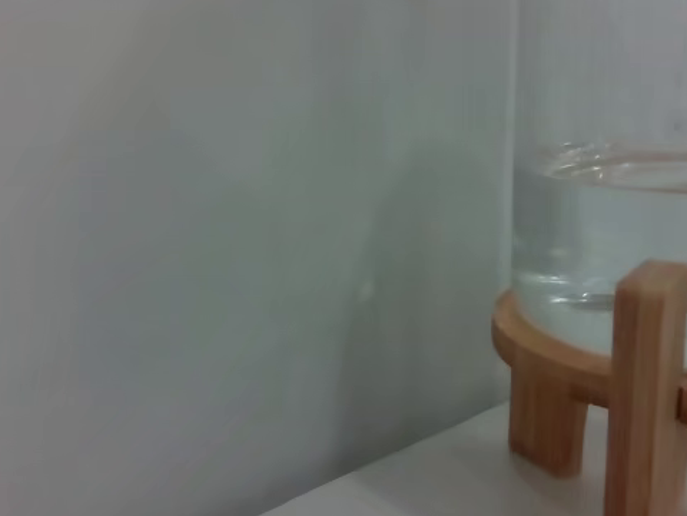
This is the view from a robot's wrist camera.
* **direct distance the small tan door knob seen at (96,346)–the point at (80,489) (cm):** no small tan door knob in view
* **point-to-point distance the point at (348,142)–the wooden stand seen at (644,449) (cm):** 20.0
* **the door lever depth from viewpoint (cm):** not visible
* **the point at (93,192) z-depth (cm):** 32.7
